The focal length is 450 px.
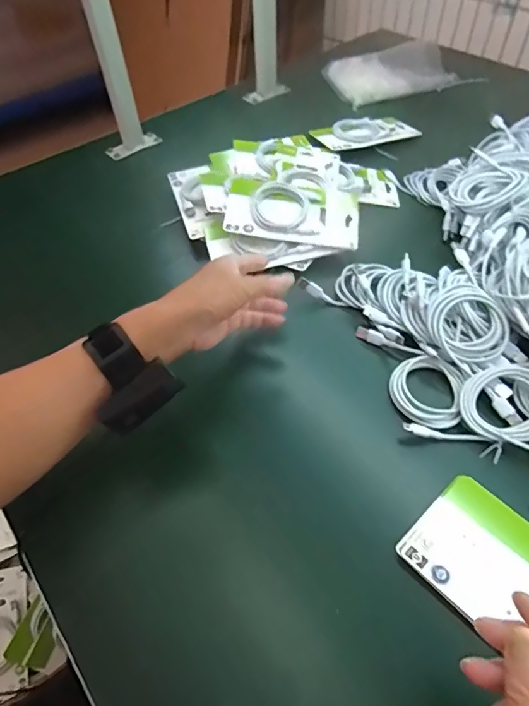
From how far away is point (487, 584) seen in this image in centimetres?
36.1

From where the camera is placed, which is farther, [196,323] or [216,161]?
[216,161]

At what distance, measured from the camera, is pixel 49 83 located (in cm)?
224.4

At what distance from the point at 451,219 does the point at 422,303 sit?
186 millimetres

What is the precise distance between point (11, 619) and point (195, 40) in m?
2.006

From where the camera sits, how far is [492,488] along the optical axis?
0.418 metres

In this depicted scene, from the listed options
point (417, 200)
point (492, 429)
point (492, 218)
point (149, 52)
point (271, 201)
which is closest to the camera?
point (492, 429)

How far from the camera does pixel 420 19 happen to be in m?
1.393

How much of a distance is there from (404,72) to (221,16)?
123.7 cm

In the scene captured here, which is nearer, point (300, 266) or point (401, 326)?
point (401, 326)

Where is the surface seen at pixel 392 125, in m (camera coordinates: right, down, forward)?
(0.222, -0.393, 0.785)

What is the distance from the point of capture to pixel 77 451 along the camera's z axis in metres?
0.417

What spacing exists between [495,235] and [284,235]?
0.826 feet

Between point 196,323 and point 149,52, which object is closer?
point 196,323

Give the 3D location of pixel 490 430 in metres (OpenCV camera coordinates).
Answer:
(0.219, 0.075, 0.442)

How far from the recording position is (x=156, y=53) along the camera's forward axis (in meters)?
1.826

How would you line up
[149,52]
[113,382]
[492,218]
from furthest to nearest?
[149,52] > [492,218] > [113,382]

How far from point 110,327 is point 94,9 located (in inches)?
20.23

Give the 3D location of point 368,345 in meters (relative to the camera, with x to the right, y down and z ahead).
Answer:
(0.124, -0.009, 0.542)

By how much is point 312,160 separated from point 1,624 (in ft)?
2.846

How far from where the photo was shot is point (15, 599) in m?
0.730

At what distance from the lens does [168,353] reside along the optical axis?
0.418 m

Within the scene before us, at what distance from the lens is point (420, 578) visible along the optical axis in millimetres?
371
